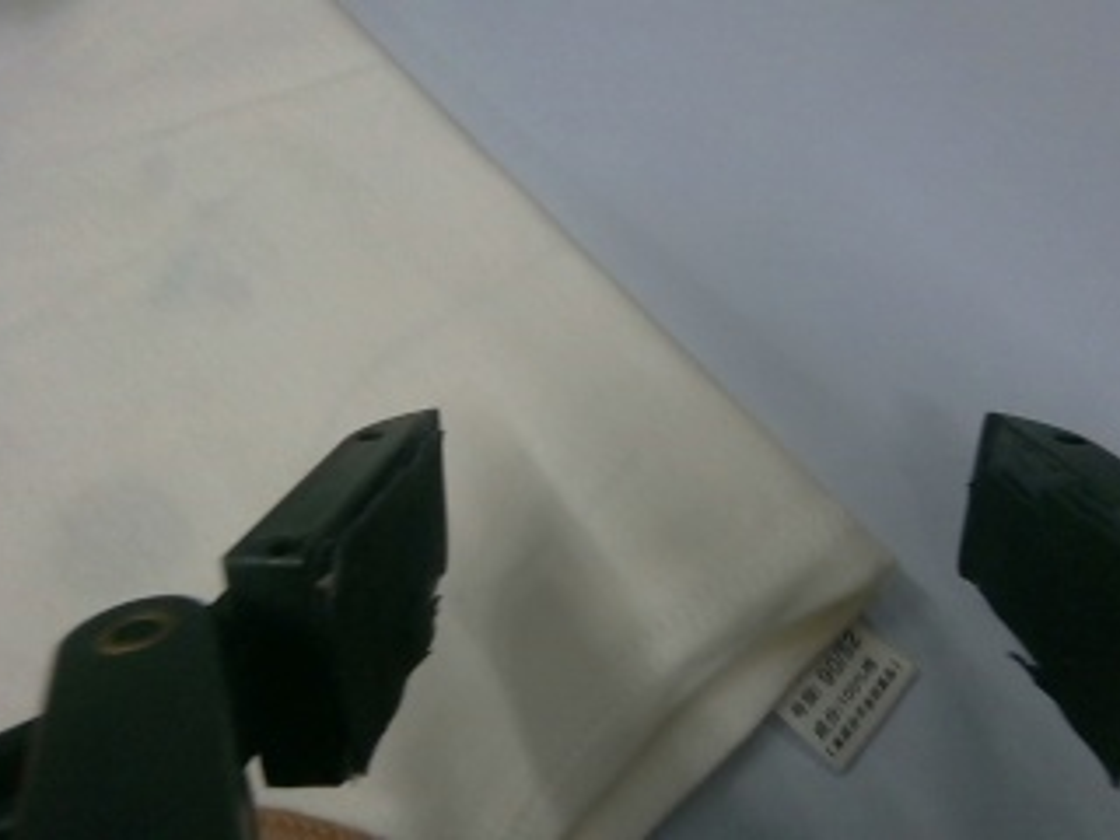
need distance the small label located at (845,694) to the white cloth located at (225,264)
0.140 meters
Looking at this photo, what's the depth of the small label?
0.109 meters
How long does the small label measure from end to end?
0.018 meters
